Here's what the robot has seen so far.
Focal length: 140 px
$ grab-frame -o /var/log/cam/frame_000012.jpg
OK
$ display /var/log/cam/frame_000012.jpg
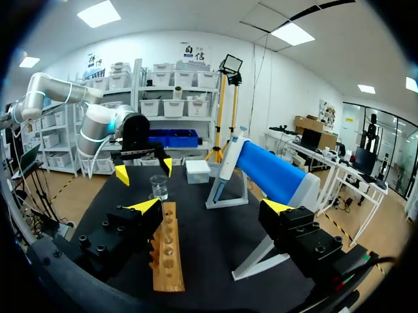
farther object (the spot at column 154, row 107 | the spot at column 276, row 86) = The spot at column 276, row 86
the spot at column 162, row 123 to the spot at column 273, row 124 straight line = 2.28 meters
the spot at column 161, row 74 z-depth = 1.61 meters
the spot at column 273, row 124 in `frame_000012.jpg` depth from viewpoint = 2.78 meters
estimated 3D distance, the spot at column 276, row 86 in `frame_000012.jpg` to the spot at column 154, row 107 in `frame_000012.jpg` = 2.48 meters
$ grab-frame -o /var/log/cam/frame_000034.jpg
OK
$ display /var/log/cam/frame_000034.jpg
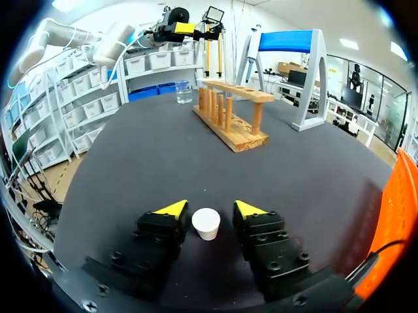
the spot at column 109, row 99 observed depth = 1.42 meters
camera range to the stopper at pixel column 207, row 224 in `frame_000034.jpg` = 0.09 meters
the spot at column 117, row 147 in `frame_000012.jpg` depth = 1.72 meters
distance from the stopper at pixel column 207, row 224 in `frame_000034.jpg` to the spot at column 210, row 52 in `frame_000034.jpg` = 2.65 meters
